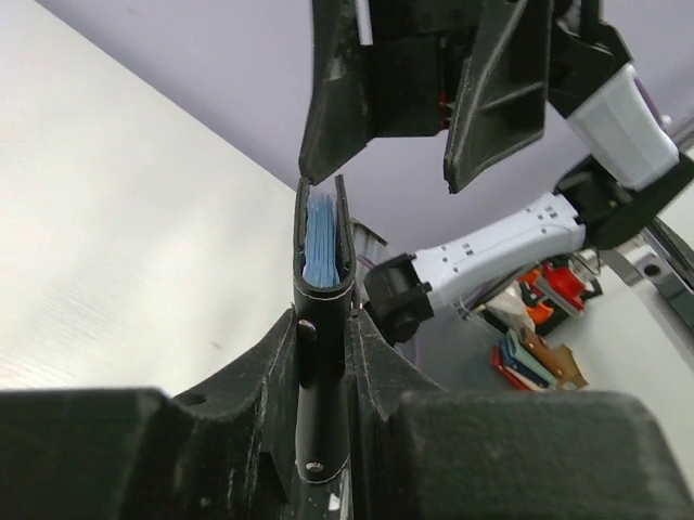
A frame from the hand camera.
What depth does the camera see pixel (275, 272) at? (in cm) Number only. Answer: 59.6
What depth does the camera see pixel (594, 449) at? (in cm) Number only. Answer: 3.2
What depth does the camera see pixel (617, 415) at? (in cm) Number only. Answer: 3.2
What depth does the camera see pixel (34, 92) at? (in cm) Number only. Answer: 52.3
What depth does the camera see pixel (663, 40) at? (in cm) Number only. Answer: 60.0
